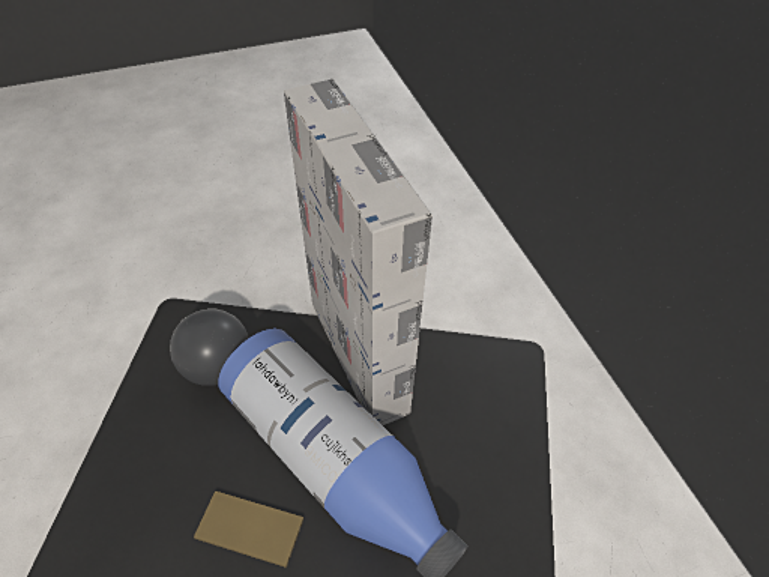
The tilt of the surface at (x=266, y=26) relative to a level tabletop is 90 degrees.
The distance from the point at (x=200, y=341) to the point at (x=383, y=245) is 19 centimeters.
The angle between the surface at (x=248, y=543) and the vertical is 89 degrees.
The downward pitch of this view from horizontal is 51 degrees.
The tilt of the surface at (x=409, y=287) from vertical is 0 degrees.
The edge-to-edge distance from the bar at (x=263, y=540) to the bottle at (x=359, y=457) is 2 centimeters.
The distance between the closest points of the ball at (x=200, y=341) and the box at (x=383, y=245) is 6 centimeters.
